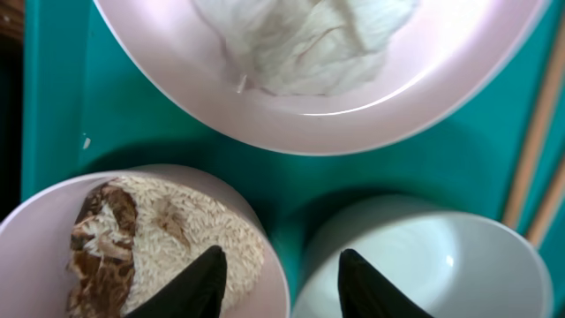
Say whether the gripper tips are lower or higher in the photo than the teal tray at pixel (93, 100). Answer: lower
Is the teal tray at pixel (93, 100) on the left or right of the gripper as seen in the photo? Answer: left
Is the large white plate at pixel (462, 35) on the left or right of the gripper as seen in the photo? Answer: right
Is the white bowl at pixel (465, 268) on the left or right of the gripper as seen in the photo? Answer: right
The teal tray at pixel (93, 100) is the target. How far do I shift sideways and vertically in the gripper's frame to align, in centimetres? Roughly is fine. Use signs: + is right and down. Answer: [-9, -4]
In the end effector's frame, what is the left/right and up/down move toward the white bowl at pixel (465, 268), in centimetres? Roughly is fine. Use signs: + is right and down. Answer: [11, 6]
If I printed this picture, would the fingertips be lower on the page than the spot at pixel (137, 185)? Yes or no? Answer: yes
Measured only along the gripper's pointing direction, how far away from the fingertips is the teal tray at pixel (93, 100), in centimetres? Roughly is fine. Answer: 6
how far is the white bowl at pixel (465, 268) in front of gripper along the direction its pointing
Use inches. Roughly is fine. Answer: 2
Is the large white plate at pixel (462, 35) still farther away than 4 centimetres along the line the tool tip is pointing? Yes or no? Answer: yes
